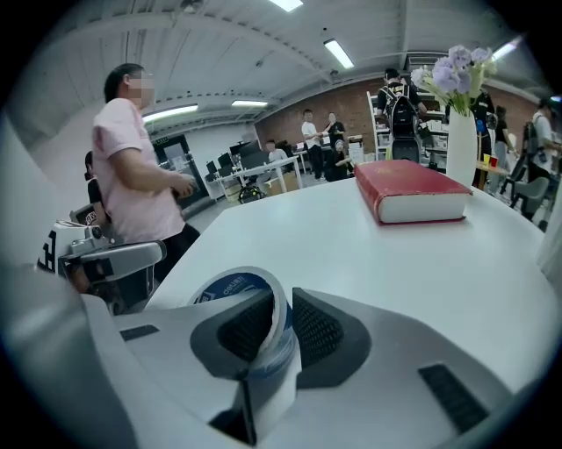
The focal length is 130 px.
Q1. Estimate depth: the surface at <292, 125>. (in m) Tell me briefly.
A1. It's about 4.08 meters away.

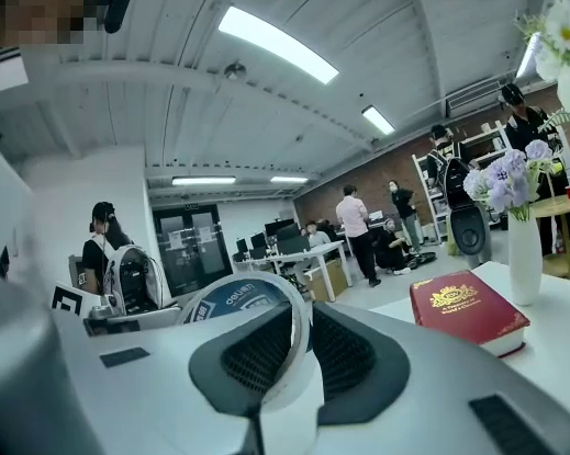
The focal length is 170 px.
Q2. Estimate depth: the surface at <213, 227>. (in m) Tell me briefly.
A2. It's about 4.78 meters away.

